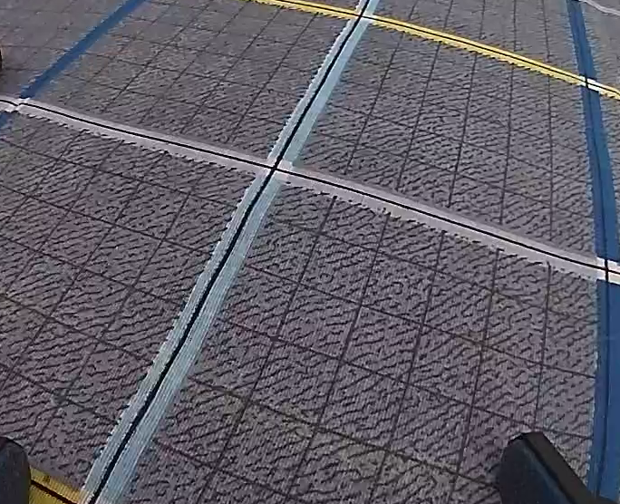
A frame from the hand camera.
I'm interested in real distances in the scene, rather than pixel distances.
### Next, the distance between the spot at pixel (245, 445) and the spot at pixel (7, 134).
Approx. 13.9 cm

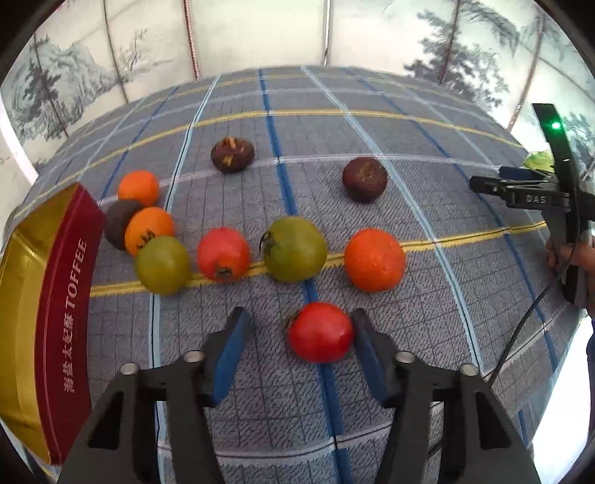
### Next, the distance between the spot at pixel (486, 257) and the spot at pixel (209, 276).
Approx. 21.3 cm

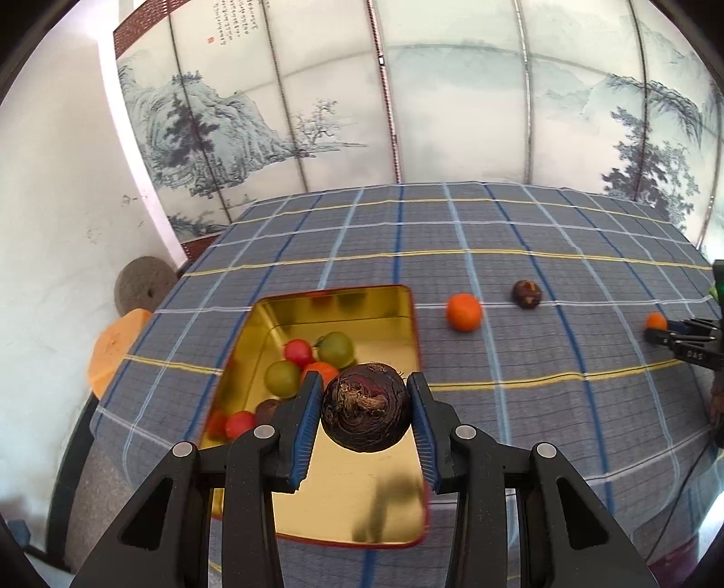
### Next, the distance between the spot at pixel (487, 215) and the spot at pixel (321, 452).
Approx. 48.0 cm

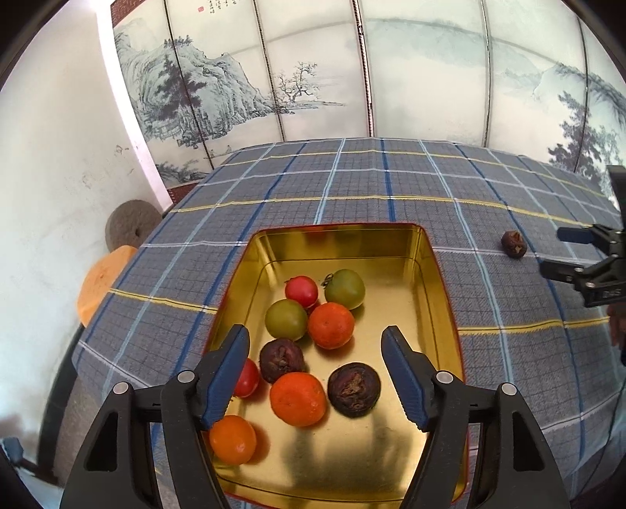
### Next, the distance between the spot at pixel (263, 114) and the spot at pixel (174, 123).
Approx. 59.7 cm

